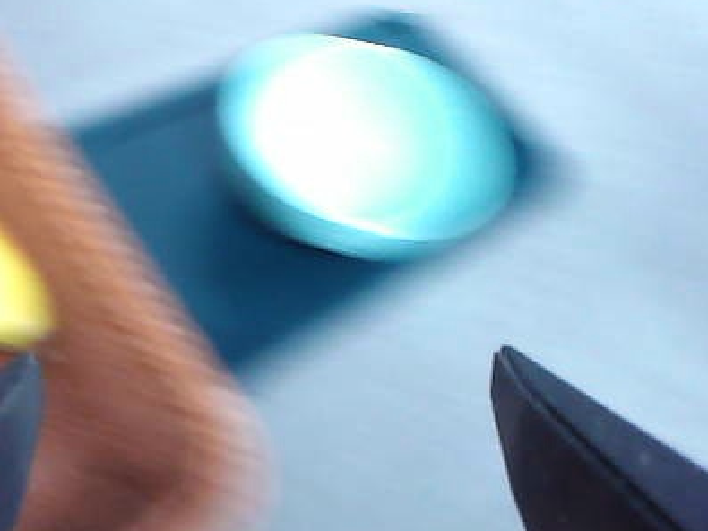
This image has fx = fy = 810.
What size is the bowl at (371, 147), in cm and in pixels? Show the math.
Physical span ≈ 18.0 cm
Edges: (218, 120), (515, 179)
Span in pixels = sqrt((515 - 218)^2 + (179 - 120)^2) = 303 px
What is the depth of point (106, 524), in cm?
29.6
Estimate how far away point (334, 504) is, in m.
0.343
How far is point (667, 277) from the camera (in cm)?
47.1
